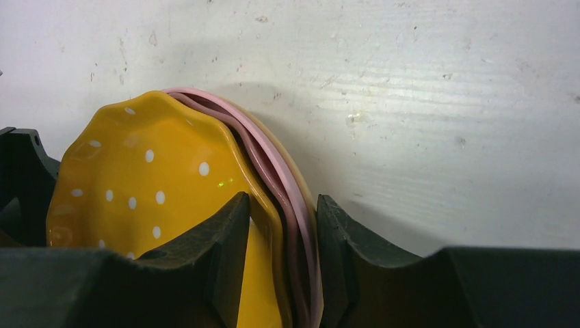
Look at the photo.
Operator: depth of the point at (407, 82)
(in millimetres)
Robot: Approx. 152 millimetres.
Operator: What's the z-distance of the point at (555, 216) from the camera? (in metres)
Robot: Approx. 0.121 metres.
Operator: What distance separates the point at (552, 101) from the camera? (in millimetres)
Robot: Approx. 121 millimetres.
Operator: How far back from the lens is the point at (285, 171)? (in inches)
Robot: Approx. 5.3 inches.
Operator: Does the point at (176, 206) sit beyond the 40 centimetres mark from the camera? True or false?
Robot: False.
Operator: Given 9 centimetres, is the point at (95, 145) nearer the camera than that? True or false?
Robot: False.
